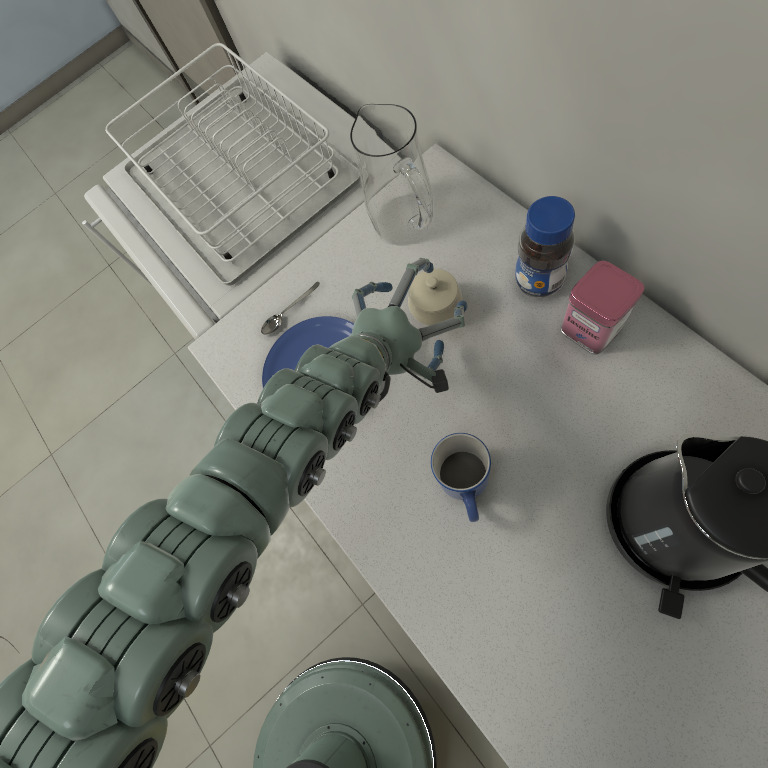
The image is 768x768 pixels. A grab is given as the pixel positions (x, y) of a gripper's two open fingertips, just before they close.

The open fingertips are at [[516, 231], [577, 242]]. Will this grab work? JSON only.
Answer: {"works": true}

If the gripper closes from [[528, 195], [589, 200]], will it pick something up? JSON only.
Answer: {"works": false, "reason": "misses"}

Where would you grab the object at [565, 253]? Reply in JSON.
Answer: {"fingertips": [[518, 229], [578, 235]]}

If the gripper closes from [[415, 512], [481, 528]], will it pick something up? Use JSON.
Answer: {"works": false, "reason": "slips"}

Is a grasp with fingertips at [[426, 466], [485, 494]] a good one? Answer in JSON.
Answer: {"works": true}

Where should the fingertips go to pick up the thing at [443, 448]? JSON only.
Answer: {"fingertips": [[427, 466], [491, 485]]}

